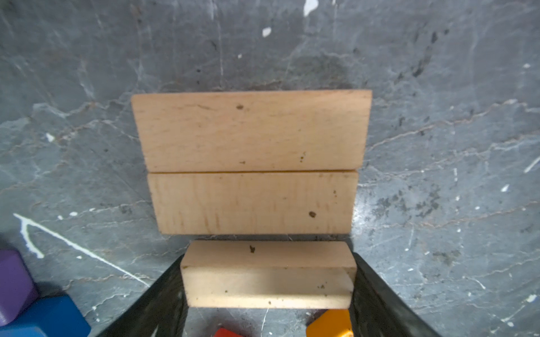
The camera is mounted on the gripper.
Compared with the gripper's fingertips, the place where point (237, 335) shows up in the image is lower.
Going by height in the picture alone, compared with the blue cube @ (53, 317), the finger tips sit higher.
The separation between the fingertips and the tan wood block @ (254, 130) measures 6.8 cm.
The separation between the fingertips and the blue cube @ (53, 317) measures 11.4 cm.
